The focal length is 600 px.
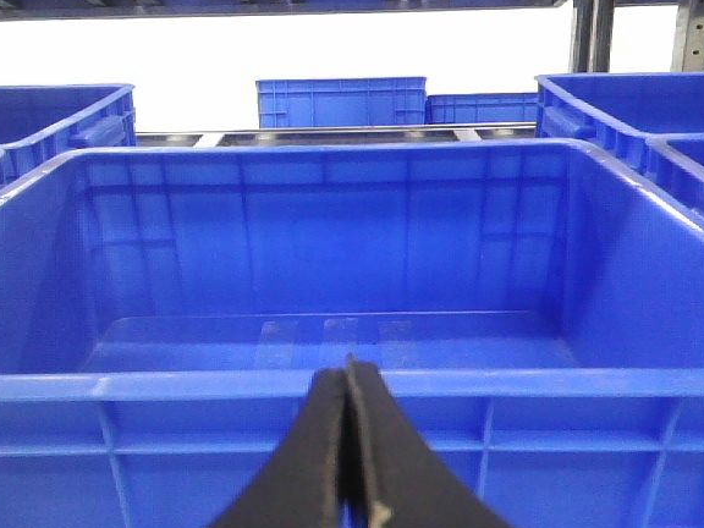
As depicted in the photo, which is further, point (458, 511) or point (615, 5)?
point (615, 5)

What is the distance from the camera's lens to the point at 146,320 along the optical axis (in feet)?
1.765

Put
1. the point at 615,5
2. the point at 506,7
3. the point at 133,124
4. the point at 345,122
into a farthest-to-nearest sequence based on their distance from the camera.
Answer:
the point at 506,7 → the point at 615,5 → the point at 345,122 → the point at 133,124

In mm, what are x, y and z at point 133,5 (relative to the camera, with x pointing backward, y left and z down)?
(-1852, 681, -807)

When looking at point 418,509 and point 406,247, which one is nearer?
point 418,509

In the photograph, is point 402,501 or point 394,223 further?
point 394,223

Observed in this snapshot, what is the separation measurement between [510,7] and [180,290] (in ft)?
5.596

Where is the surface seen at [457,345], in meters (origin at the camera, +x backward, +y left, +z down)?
(-0.501, -0.088, 0.067)

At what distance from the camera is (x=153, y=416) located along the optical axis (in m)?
0.216

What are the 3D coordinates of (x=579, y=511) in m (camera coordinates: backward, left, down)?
(-0.239, -0.089, 0.096)

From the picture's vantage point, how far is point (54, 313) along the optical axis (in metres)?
0.441

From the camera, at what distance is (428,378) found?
0.212m

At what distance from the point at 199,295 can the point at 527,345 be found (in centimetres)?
28.5

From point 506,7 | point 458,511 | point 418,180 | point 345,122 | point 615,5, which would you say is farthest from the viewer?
point 506,7

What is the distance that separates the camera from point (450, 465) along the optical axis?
0.742ft

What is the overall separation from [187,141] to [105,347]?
26.69 inches

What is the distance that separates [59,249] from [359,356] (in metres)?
0.246

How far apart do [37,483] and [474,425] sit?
166mm

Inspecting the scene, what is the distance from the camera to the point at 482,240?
0.513 m

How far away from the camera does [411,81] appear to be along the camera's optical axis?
1.424 meters

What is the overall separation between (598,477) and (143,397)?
0.555 feet

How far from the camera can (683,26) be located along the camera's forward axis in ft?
4.256

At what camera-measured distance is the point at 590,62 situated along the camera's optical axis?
1.763 meters
